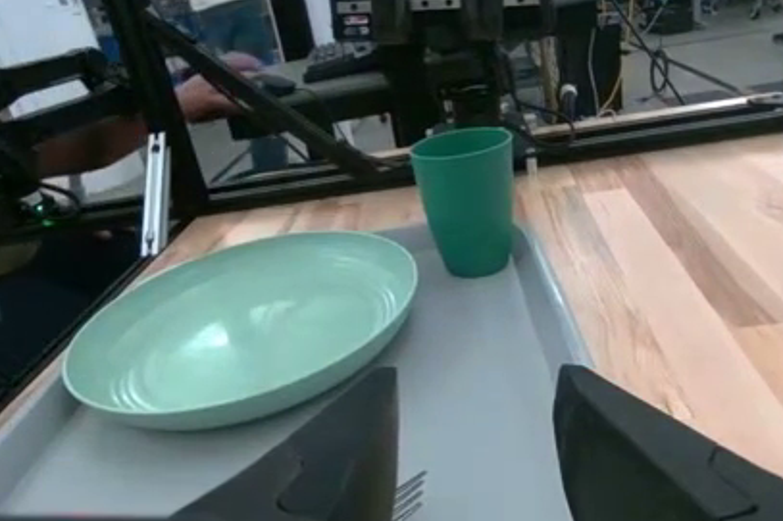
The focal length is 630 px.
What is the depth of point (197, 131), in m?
0.855
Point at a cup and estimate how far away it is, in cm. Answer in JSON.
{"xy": [460, 158], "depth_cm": 45.5}
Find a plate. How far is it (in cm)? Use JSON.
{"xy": [254, 323], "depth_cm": 48.6}
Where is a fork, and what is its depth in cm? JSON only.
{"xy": [414, 489], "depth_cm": 30.4}
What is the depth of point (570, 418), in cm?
9.6
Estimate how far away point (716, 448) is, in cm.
7.3
